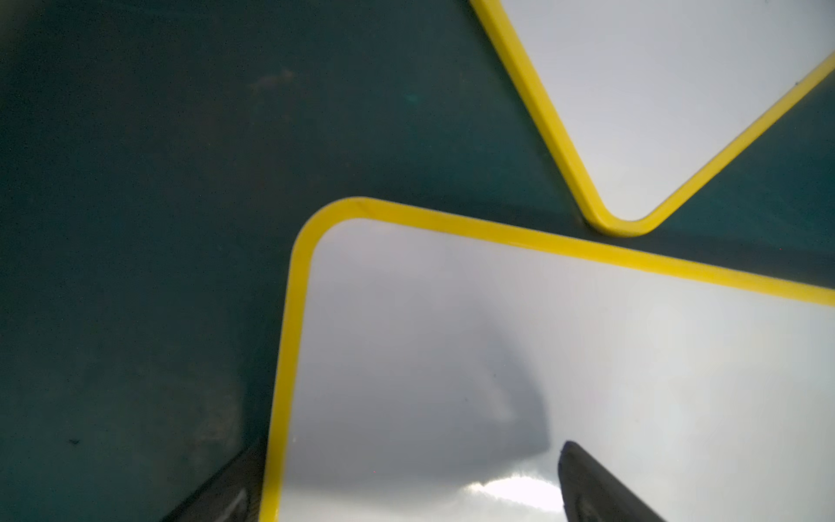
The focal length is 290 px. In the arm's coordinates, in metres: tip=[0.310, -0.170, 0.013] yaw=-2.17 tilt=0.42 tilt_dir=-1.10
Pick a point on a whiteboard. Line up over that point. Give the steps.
Whiteboard: pixel (476, 341)
Spot straight below the gripper: (412, 438)
Error right in the image ~ 0.021 m
Error up in the image ~ 0.029 m
Image right, in the arm's axes = (cos(yaw), sin(yaw)) = (cos(-2.17), sin(-2.17)) = (-0.564, -0.826)
Image up, in the arm's axes = (-sin(yaw), cos(yaw)) = (0.826, -0.564)
Move = error right * image right + error up * image up = 0.021 * (-0.564, -0.826) + 0.029 * (0.826, -0.564) = (0.012, -0.034) m
Goal = tip + move = (0.310, -0.170) + (0.012, -0.034) = (0.322, -0.204) m
Distance to move = sqrt(0.012**2 + (-0.034)**2) = 0.036 m
Lined up before the move (within 0.02 m)? 0.036 >= 0.02, so no
